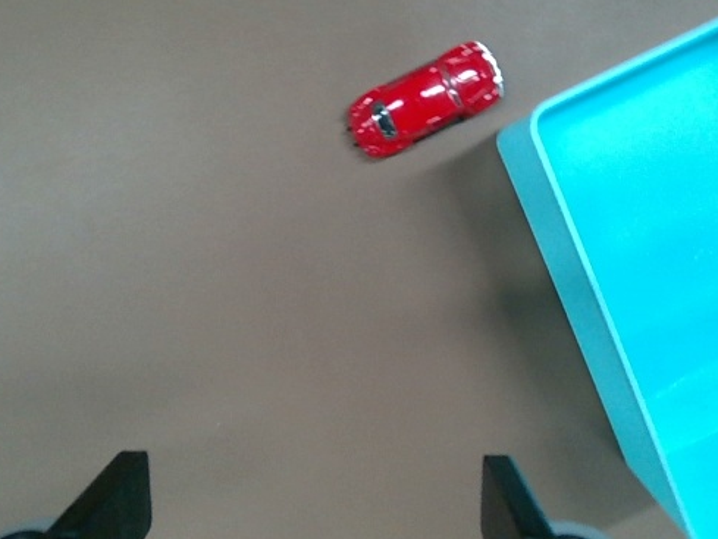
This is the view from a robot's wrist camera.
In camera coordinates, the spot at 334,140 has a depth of 40.8 cm.
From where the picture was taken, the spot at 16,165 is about 39.5 cm away.
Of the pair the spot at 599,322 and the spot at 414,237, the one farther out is the spot at 414,237.
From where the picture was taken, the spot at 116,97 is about 39.1 cm away.
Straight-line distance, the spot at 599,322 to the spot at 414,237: 14.1 cm.
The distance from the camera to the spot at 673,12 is 40.8 cm.
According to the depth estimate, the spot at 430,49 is 40.2 cm from the camera.
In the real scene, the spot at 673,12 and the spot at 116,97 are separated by 40.4 cm, point to point.
